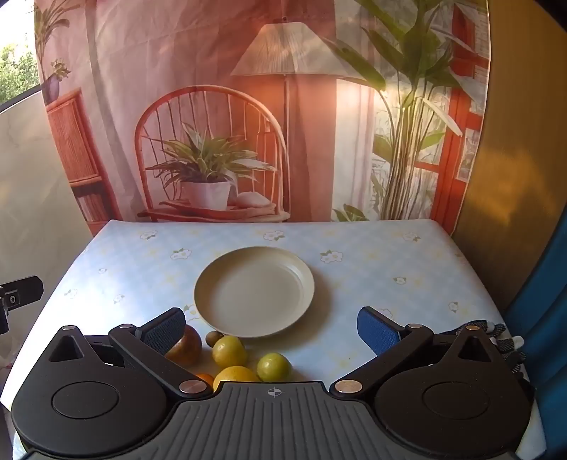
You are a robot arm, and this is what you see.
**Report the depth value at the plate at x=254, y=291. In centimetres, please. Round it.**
44 cm

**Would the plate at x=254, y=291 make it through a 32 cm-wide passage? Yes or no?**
yes

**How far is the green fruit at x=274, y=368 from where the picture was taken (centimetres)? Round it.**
29 cm

